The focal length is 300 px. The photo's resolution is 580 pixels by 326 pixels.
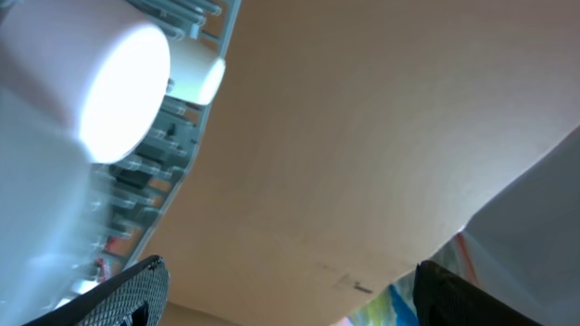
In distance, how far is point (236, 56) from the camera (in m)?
0.574

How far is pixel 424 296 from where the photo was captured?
8.8 cm

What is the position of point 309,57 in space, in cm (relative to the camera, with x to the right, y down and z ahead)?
(3.7, -19.5, 55.8)

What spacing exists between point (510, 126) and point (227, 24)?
22.18 inches

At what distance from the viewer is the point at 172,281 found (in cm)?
116.6

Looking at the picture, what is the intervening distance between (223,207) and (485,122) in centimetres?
66.2

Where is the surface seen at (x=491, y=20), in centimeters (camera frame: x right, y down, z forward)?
(33.0, -23.3, 48.7)

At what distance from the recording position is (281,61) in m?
0.569

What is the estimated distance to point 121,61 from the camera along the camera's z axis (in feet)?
0.552

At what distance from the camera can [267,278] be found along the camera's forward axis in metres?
1.049

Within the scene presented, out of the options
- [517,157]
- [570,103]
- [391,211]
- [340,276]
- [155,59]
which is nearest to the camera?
[155,59]

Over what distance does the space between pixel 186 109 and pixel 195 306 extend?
110.3 centimetres

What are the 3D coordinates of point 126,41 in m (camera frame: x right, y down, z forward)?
(-0.091, -0.068, 0.168)

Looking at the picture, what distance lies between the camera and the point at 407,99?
58.2 cm

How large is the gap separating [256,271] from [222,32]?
84.2 centimetres

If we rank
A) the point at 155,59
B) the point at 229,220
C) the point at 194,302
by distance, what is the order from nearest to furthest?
the point at 155,59, the point at 229,220, the point at 194,302

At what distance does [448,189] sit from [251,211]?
0.506 meters

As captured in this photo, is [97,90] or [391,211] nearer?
[97,90]

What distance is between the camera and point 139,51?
0.180 metres

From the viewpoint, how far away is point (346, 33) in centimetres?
52.4

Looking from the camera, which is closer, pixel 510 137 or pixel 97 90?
pixel 97 90

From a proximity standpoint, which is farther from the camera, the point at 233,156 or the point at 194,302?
the point at 194,302

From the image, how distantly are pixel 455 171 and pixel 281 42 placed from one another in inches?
18.49
